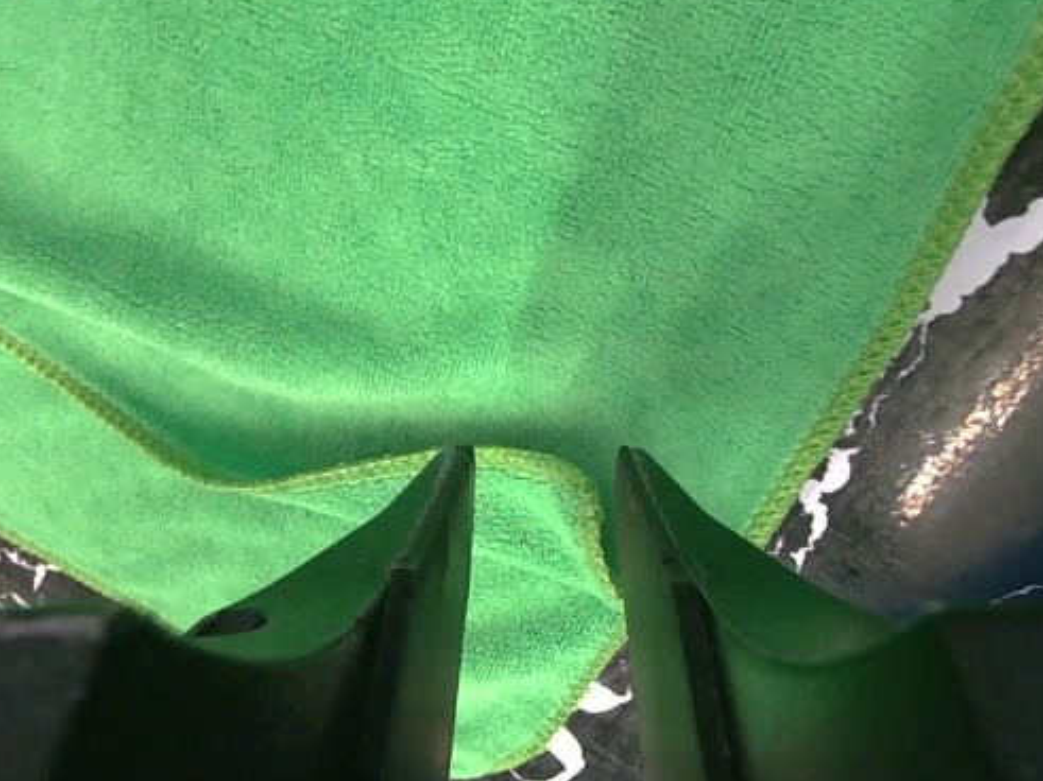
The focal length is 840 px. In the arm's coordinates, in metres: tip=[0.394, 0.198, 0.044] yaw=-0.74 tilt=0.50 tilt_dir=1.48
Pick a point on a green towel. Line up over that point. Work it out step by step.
Green towel: pixel (304, 162)
Going straight down, the gripper lands at: (585, 388)
Offset right in the image ≈ -0.057 m
Offset up in the image ≈ 0.044 m
Image right, in the arm's axes = (cos(yaw), sin(yaw)) = (cos(-0.74), sin(-0.74)) = (0.738, -0.674)
Image up, in the arm's axes = (-sin(yaw), cos(yaw)) = (0.674, 0.738)
Move = offset right × image right + offset up × image up = -0.057 × (0.738, -0.674) + 0.044 × (0.674, 0.738) = (-0.012, 0.071) m
Goal = tip + move = (0.394, 0.198) + (-0.012, 0.071) = (0.382, 0.269) m
Distance to move = √((-0.012)² + 0.071²) = 0.072 m
Lined up already (within 0.02 m)? 0.072 ≥ 0.02, so no
